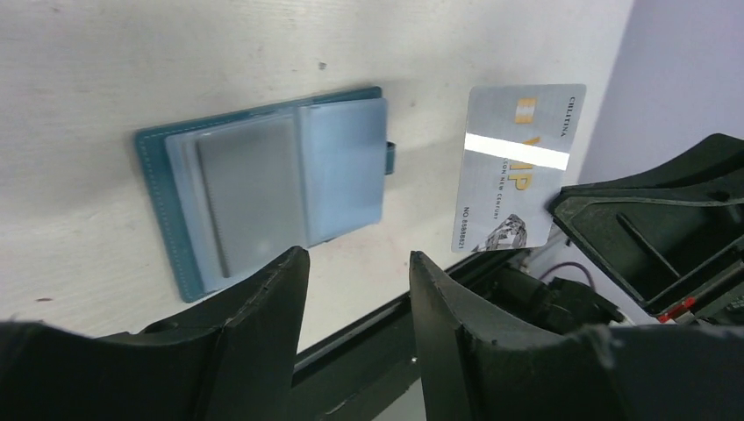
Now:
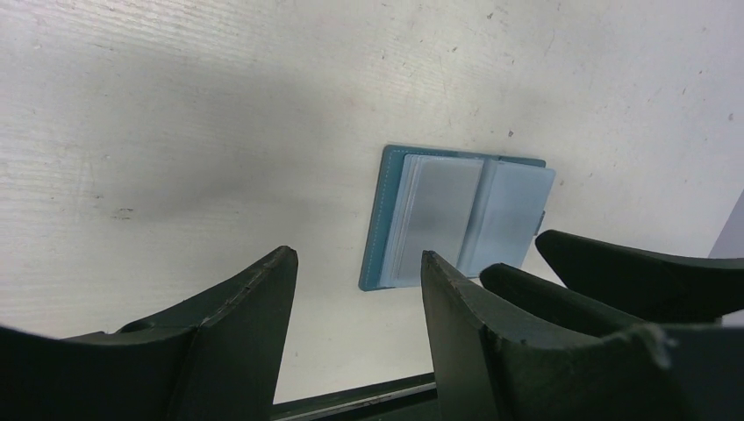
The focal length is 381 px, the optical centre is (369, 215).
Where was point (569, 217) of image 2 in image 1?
[434, 137]
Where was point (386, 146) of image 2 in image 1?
[133, 134]
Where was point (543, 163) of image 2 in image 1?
[377, 91]
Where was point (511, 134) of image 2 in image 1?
[323, 66]
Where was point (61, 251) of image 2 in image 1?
out of view
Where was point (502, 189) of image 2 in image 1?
[327, 137]
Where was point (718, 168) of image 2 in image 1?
[588, 39]
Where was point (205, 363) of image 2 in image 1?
on the gripper
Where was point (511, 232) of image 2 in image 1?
[358, 181]
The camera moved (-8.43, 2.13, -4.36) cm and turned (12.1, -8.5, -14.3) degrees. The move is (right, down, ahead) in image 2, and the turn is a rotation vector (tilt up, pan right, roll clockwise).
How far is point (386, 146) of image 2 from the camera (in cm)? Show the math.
Match in image 1: (133, 134)
Lens distortion: small
Corrected for the turn = (133, 134) rotated by (-12.1, 8.5, 14.3) degrees = (226, 175)
Shift in x = 226 - 386 = -160 px
Pixels from centre = 226 - 369 = -143 px
Depth = (focal length · move right - pixels from centre · move ahead) / shift = (381 · (-8.43) - (-143) · (-4.36)) / (-160) = (-3211.83 - 623.48) / (-160) = -3835.31 / (-160) = 24.0 cm
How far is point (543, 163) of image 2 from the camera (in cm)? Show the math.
Match in image 1: (377, 91)
Lens distortion: small
Corrected for the turn = (377, 91) rotated by (-12.1, 8.5, 14.3) degrees = (452, 186)
Shift in x = 452 - 543 = -91 px
Pixels from centre = 452 - 369 = 83 px
Depth = (focal length · move right - pixels from centre · move ahead) / shift = (381 · (-8.43) - 83 · (-4.36)) / (-91) = (-3211.83 - (-361.88)) / (-91) = -2849.95 / (-91) = 31.3 cm
